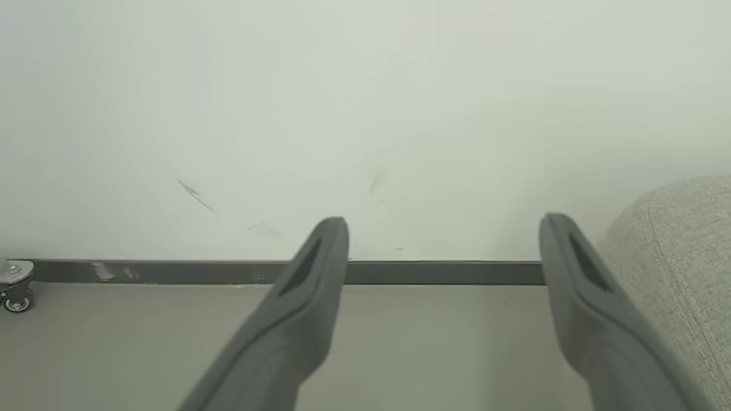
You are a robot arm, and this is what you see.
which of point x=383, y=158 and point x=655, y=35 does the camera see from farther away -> point x=383, y=158
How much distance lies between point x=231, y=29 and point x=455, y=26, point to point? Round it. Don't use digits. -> twenty-six centimetres
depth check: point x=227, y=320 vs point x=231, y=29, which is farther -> point x=227, y=320
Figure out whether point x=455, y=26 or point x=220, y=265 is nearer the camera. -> point x=455, y=26
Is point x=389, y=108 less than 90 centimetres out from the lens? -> yes
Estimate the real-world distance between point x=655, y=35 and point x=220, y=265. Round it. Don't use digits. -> sixty-nine centimetres
